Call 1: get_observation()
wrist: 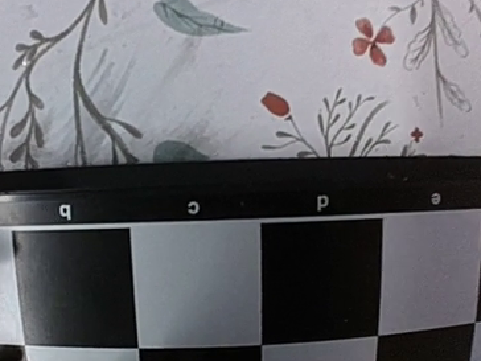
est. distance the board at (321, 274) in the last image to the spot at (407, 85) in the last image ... 6.2cm
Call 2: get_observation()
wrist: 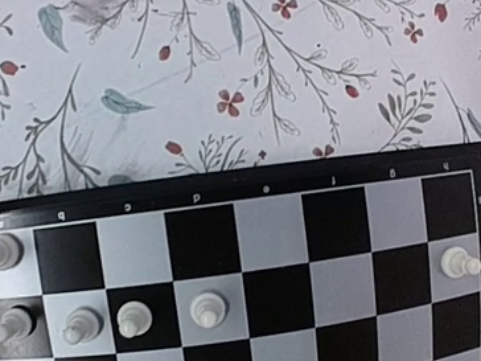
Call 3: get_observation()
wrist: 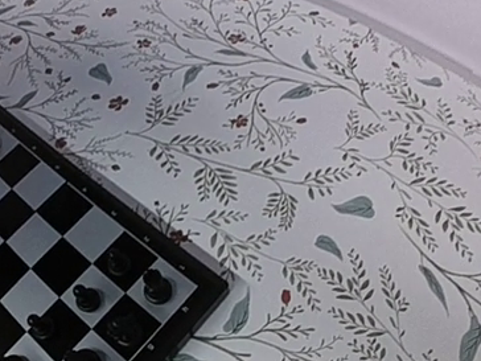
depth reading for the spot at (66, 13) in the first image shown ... 11.9cm
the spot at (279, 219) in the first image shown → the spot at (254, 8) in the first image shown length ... 6.1cm
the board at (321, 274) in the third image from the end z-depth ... 11.0cm
